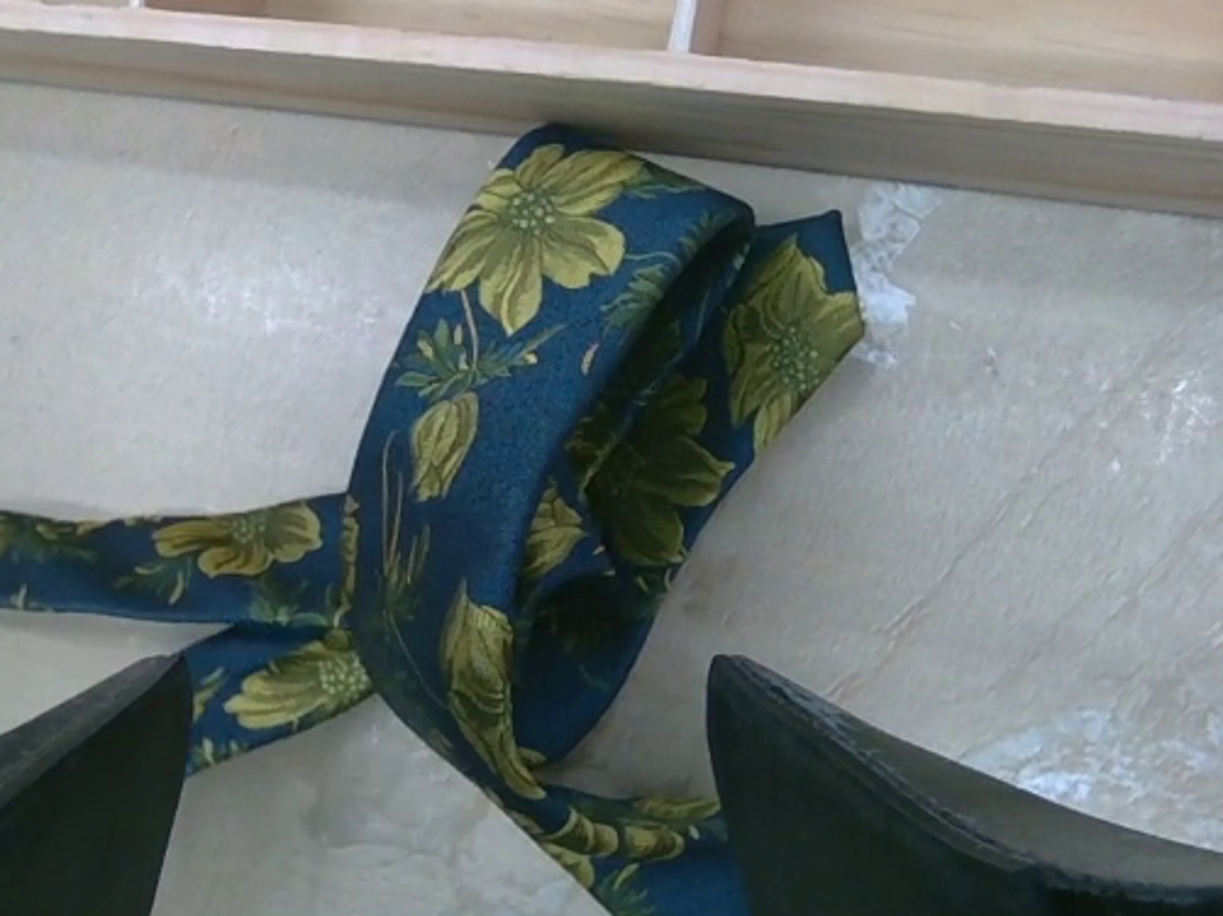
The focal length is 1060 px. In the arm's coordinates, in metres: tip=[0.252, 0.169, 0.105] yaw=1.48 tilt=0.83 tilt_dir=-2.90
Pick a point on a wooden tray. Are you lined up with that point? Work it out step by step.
Wooden tray: at (1089, 8)
Where the gripper would land if lowered vertically: (484, 650)
Offset right in the image ≈ 0.102 m
Offset up in the image ≈ 0.117 m
Image right, in the arm's axes = (cos(yaw), sin(yaw)) = (cos(1.48), sin(1.48)) = (0.091, 0.996)
Image up, in the arm's axes = (-sin(yaw), cos(yaw)) = (-0.996, 0.091)
Move = offset right × image right + offset up × image up = 0.102 × (0.091, 0.996) + 0.117 × (-0.996, 0.091) = (-0.107, 0.112) m
New position = tip + move = (0.252, 0.169) + (-0.107, 0.112) = (0.145, 0.281) m
Distance to move = √((-0.107)² + 0.112²) = 0.155 m
Lined up (within 0.02 m)? 0.155 ≥ 0.02, so no
